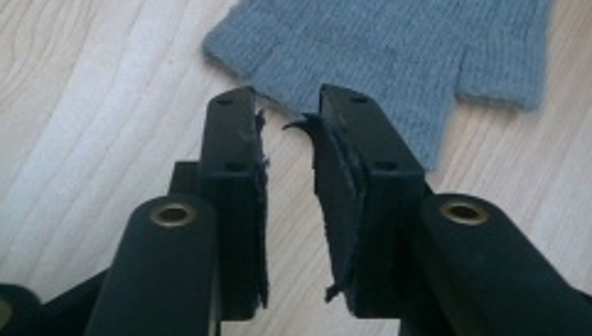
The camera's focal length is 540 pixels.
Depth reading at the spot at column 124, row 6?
The depth of the spot at column 124, row 6 is 20.0 cm.
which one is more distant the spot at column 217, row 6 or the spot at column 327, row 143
In this photo, of the spot at column 217, row 6 and the spot at column 327, row 143, the more distant one is the spot at column 217, row 6.
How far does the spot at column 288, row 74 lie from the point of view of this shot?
The image puts the spot at column 288, row 74 at a depth of 19.4 cm.
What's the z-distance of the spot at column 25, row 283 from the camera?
In camera coordinates, the spot at column 25, row 283 has a depth of 16.5 cm.
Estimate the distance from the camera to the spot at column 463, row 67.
As far as I can tell, the spot at column 463, row 67 is 20.2 cm from the camera.
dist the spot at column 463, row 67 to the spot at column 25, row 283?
The distance of the spot at column 463, row 67 from the spot at column 25, row 283 is about 17.0 cm.
